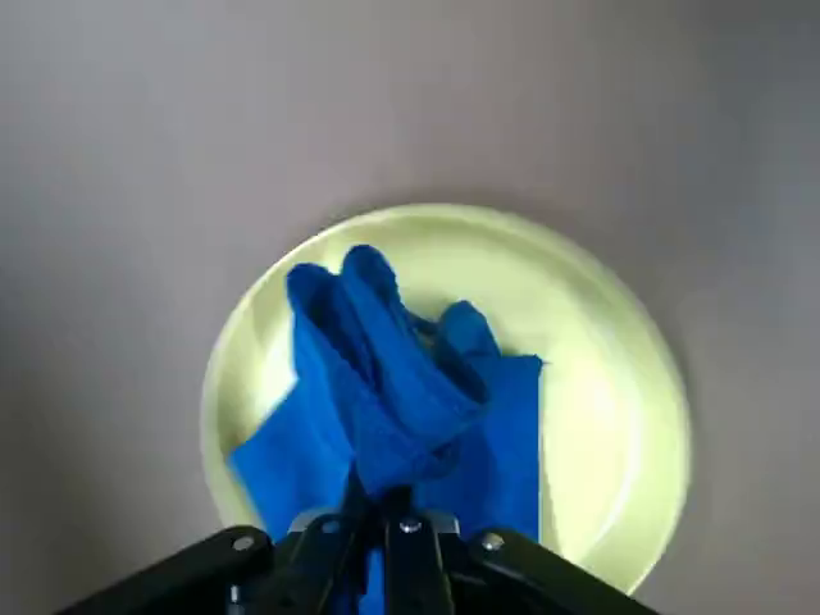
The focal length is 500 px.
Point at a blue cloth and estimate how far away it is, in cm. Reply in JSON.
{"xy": [414, 397], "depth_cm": 14.1}
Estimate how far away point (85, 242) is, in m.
0.23
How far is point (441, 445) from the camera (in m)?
0.14
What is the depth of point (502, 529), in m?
0.11
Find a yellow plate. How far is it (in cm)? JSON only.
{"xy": [613, 402], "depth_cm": 18.6}
